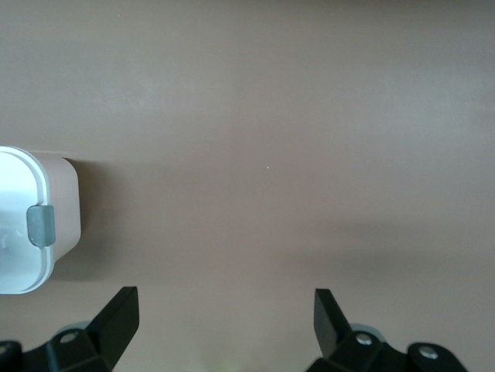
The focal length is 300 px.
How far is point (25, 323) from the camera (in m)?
0.651
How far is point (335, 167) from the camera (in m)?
0.602
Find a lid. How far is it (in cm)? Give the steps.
Position in the image: (26, 211)
Endpoints: (27, 152), (27, 291)
Apparent size = 291 - 152 = 139 px
True size: about 22.2 cm
Depth = focal length * true size / apparent size = 300 * 22.2 / 139 = 47.9 cm
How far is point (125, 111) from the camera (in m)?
0.585
